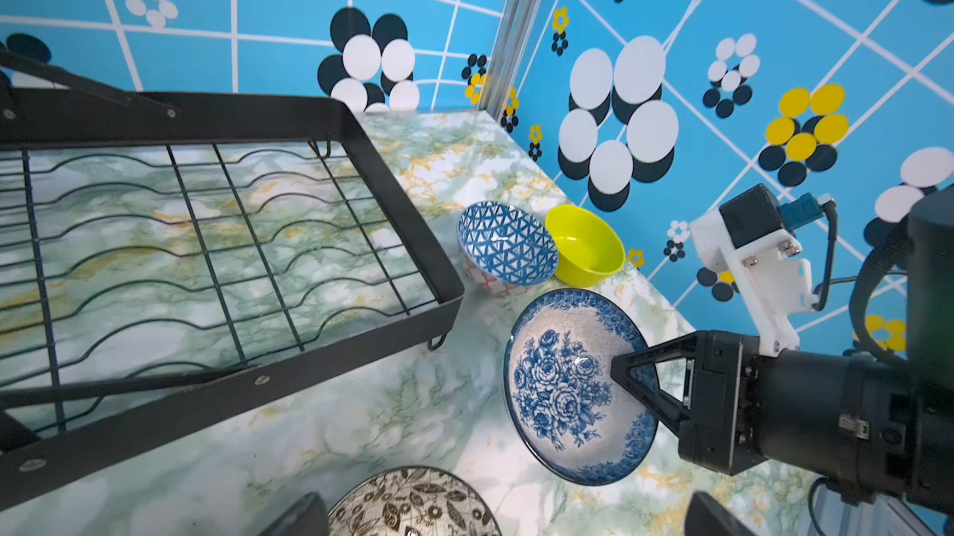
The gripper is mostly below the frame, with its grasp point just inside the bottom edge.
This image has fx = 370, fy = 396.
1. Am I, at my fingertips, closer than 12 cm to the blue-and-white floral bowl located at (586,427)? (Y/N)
N
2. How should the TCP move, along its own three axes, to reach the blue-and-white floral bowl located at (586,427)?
right 6.2 cm; down 10.4 cm; forward 13.6 cm
